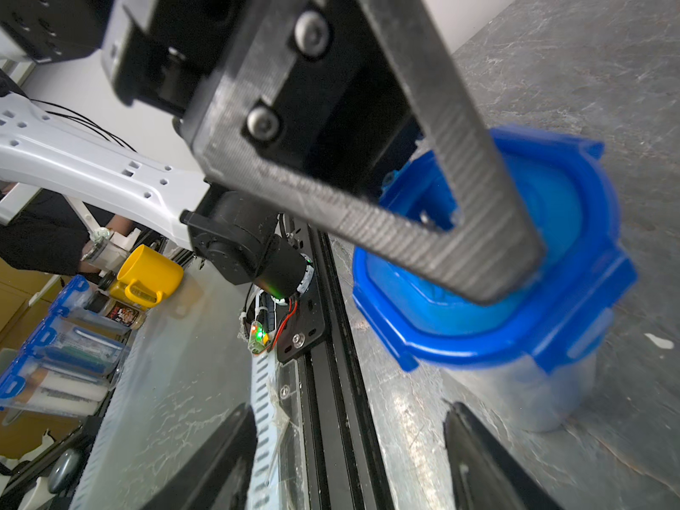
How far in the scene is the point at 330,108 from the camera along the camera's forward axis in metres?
0.074

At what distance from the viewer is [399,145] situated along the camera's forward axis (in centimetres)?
9.9

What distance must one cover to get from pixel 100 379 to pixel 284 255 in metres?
0.547

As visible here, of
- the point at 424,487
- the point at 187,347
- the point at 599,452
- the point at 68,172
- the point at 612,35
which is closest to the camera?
the point at 599,452

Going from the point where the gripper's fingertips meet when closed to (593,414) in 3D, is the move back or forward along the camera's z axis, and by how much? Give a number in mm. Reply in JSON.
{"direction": "forward", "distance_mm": 60}

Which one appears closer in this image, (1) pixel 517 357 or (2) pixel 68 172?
(1) pixel 517 357

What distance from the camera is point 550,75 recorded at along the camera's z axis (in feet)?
1.023

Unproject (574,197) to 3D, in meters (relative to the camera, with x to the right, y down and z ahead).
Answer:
(0.067, -0.015, 0.079)

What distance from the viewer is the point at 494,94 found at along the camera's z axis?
353mm

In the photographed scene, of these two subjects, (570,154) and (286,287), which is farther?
(286,287)

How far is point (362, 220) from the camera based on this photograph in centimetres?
6.4

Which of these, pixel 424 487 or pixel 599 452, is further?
pixel 424 487

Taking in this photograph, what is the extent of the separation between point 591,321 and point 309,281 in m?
0.305

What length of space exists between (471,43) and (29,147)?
566 mm

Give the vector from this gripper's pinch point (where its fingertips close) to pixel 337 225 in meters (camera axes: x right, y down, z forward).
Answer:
(-0.005, -0.057, -0.029)

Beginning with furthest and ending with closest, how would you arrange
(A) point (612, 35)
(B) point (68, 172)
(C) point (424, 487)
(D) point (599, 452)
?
(A) point (612, 35), (B) point (68, 172), (C) point (424, 487), (D) point (599, 452)

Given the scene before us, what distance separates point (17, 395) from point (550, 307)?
0.750 m

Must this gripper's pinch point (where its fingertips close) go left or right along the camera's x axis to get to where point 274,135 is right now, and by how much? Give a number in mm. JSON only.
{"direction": "left", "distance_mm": 21}

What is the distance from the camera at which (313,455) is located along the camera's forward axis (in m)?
0.244

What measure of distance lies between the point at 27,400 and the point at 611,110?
2.908 ft

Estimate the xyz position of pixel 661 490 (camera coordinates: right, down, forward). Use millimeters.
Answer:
(153, 104, 129)

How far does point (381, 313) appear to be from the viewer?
0.320 feet

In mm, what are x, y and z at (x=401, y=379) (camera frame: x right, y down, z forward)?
(51, 96, 235)

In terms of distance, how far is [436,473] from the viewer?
0.187 m

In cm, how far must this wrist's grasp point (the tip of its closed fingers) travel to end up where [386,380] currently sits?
16.0

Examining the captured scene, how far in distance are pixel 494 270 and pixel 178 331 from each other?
23.40 inches

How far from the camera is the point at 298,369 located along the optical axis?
0.306m
